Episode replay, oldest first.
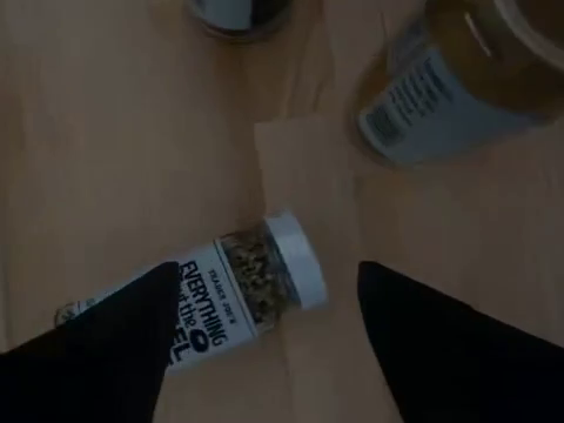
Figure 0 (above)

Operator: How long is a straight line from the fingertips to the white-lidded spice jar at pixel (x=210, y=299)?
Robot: 50 mm.
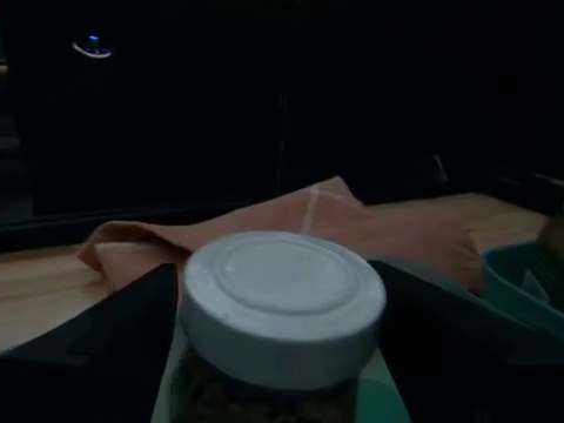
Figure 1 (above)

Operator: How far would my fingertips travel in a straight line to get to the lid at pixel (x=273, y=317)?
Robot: 42 mm.
